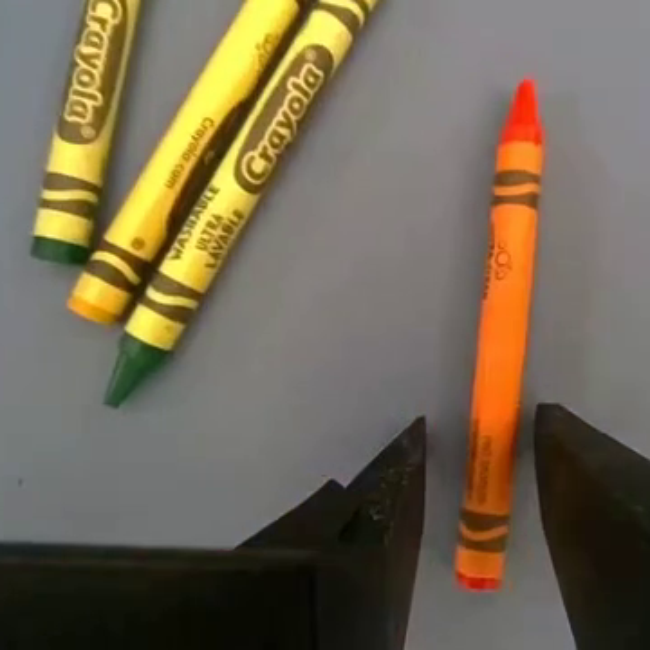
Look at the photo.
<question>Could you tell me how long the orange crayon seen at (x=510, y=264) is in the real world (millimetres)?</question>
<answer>91 millimeters</answer>
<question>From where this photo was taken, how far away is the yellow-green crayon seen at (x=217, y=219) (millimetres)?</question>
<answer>101 millimeters</answer>
